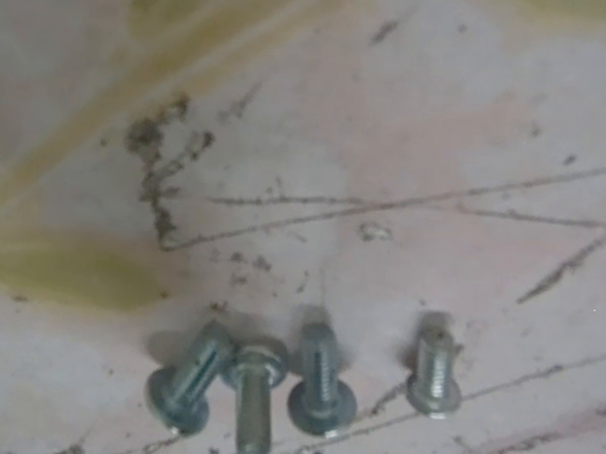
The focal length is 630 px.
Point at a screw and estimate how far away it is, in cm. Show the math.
Position in the image: (324, 403)
Opposite edges: (301, 341), (331, 434)
Apparent size = sqrt((331 - 301)**2 + (434 - 341)**2) = 98 px
Actual size ~ 1.6 cm
Distance from the camera = focal length * actual size / apparent size = 630 * 1.6 / 98 = 10.3 cm
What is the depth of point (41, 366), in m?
0.109
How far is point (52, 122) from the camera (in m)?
0.080
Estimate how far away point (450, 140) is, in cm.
8.3
